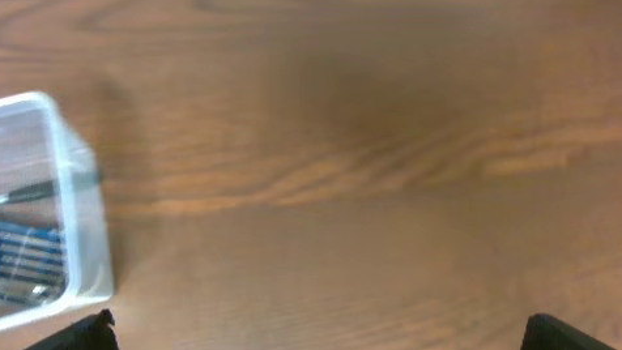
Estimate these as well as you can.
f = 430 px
| viewer distance to the spot at pixel x=410, y=282 | 40.8 cm |
| the spot at pixel x=132, y=95 z-depth | 47.1 cm |
| farther one between the spot at pixel x=316, y=186 and the spot at pixel x=68, y=346 | The spot at pixel x=316, y=186 |
| the spot at pixel x=90, y=237 camera depth | 38.5 cm |
